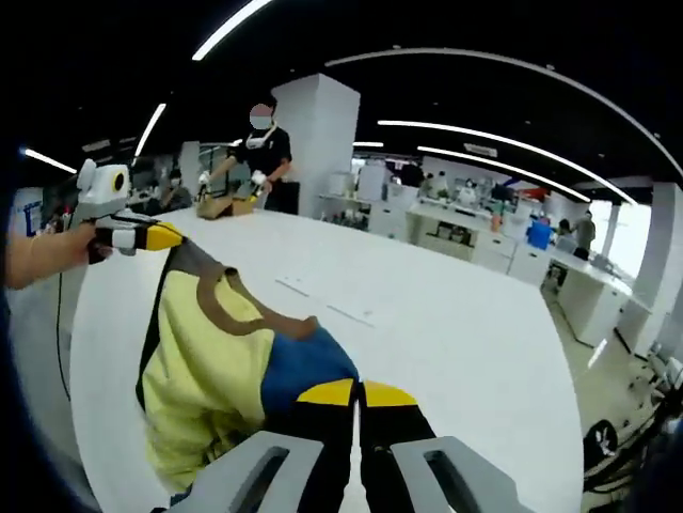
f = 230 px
> Let me know the depth of the point at (x=292, y=311). Answer in centimetres. Digits only.
43.5
> Farther one, the point at (x=354, y=95) or the point at (x=340, y=251)?
point at (x=354, y=95)
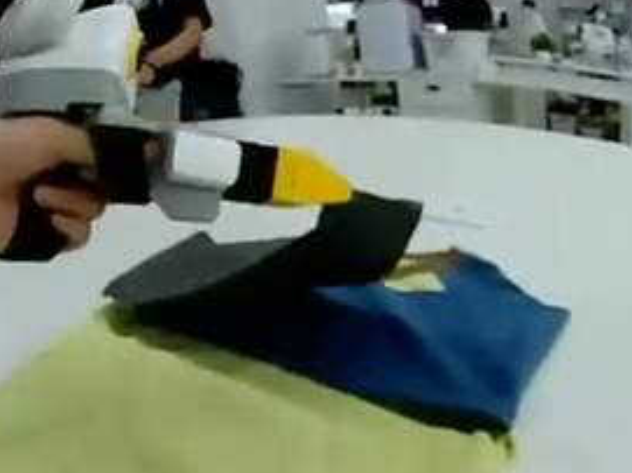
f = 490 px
> Let me know the depth of the point at (x=420, y=294). Answer in centimetres. Digits only.
35.9
> Farther one, the point at (x=236, y=429) or the point at (x=183, y=5)?
point at (x=183, y=5)
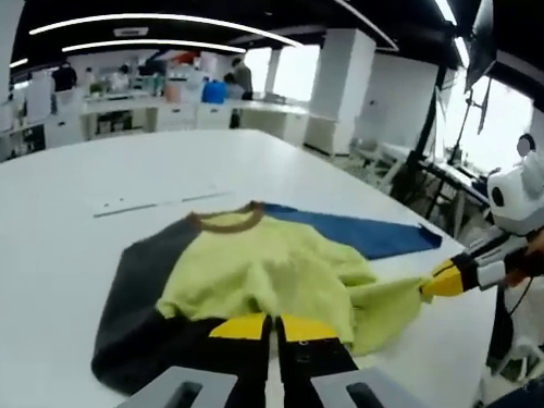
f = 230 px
> Let me know the depth of the collar at pixel (x=224, y=219). Answer in centimetres. Digits only.
38.8
> Farther one, the point at (x=206, y=90) or the point at (x=115, y=143)?
point at (x=206, y=90)
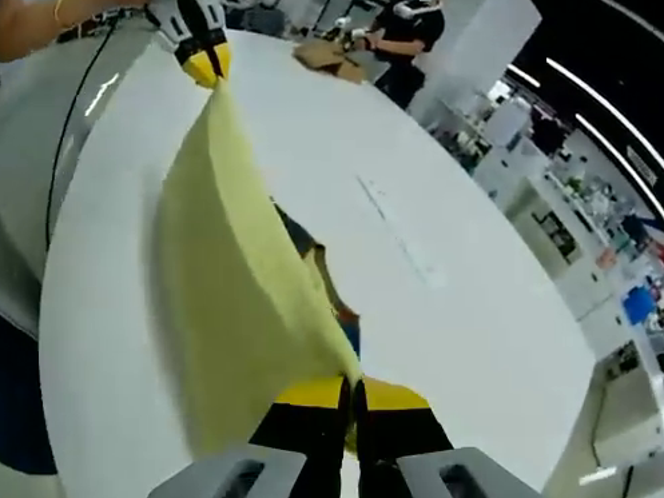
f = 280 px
> Let me know the depth of the cardboard box at pixel (x=326, y=54). Answer in centimetres. Digits only.
113.8
> Farther one, the point at (x=290, y=202) or the point at (x=504, y=187)?
point at (x=504, y=187)
